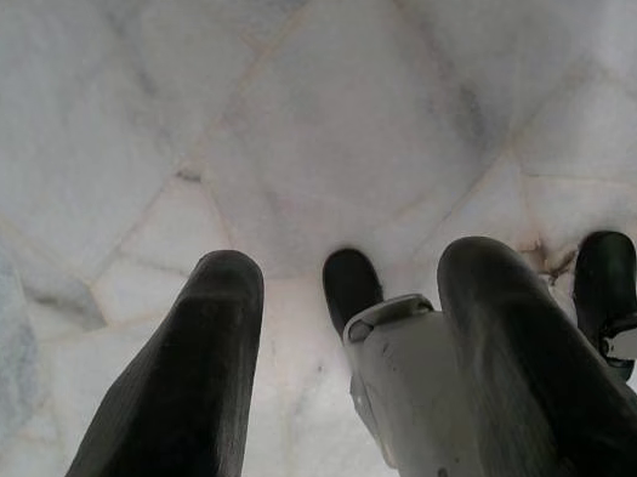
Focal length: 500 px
depth reading for the surface at column 345, row 44:
0.618 m.
the surface at column 559, row 147 camera depth:
0.621 m.
the surface at column 186, row 221 depth estimate:
0.644 m.
how much farther the surface at column 576, row 89 is than the surface at column 123, row 381:
0.544 m.
distance camera to the surface at column 461, row 77:
0.618 m.
the surface at column 4, row 429 camera distance:
0.680 m.
